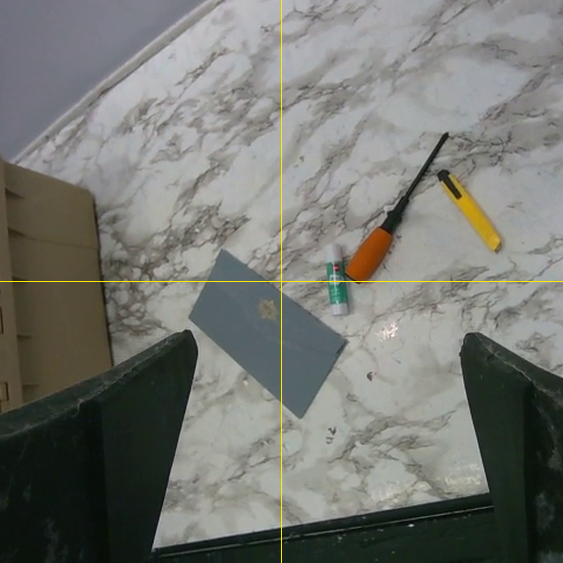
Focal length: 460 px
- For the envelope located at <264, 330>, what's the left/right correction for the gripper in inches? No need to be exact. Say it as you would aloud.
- Four inches left.
